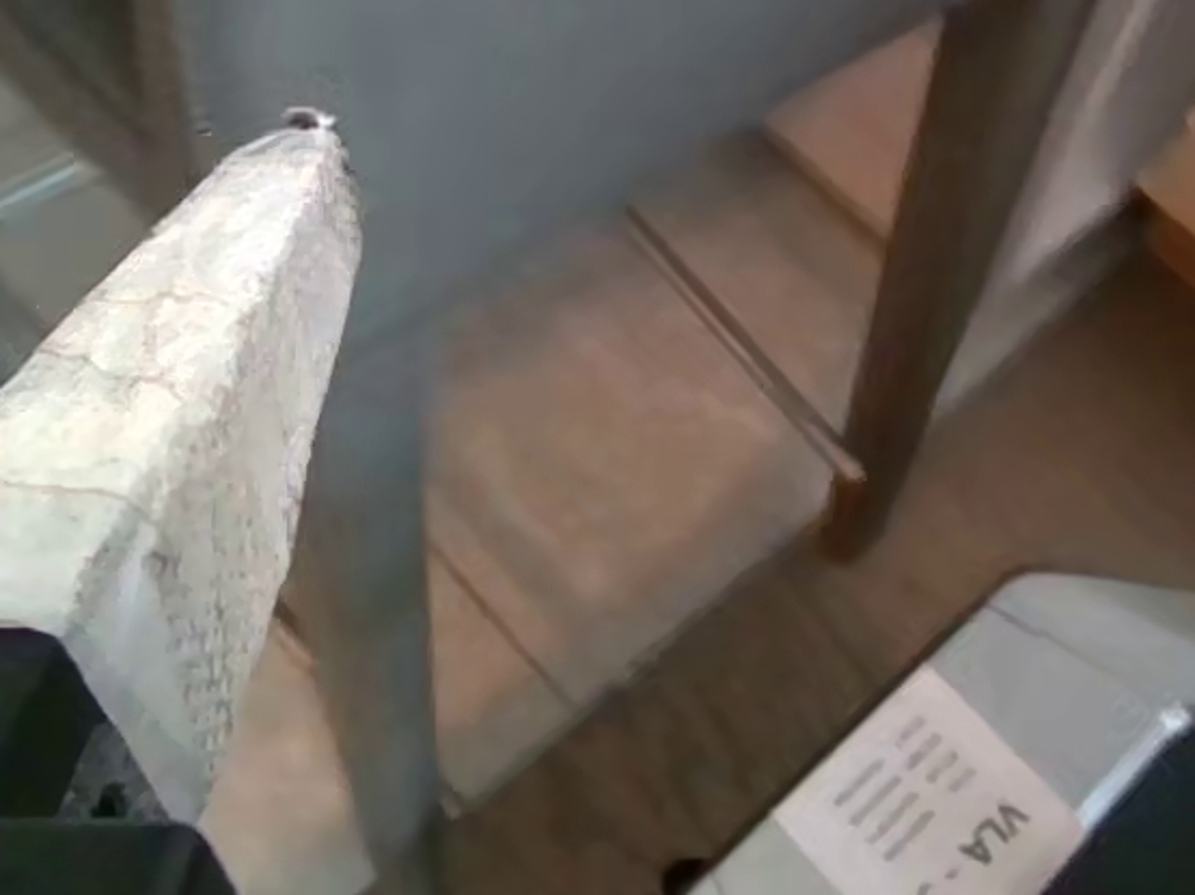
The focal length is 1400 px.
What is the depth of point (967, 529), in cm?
97.3
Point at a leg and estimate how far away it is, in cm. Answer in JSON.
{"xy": [1008, 42], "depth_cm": 59.5}
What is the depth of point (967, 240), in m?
0.690
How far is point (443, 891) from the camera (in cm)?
75.4
